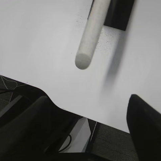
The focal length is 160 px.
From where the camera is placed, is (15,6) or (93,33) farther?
(15,6)

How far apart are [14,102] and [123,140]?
0.70 meters

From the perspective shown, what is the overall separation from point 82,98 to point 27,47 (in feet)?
0.51

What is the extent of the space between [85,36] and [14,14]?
0.786 ft

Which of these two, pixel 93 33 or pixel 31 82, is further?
pixel 31 82

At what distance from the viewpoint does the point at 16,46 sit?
1.151 ft

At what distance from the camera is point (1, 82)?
119.3 centimetres

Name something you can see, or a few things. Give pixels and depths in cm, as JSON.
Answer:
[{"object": "handle", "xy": [91, 37], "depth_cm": 17.8}]

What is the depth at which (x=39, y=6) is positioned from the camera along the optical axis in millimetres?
342

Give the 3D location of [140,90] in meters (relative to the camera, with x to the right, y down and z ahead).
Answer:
(0.116, 0.018, 0.311)

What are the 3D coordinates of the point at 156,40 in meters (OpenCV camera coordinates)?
(0.146, -0.076, 0.305)

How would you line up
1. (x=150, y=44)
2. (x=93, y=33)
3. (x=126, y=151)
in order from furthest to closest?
(x=126, y=151)
(x=150, y=44)
(x=93, y=33)

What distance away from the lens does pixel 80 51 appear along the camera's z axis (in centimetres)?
18.0

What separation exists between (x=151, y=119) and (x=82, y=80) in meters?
0.25

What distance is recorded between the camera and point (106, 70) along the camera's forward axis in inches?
12.65

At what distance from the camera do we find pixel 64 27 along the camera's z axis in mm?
334

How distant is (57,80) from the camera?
33.8 centimetres

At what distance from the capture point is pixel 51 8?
13.31 inches
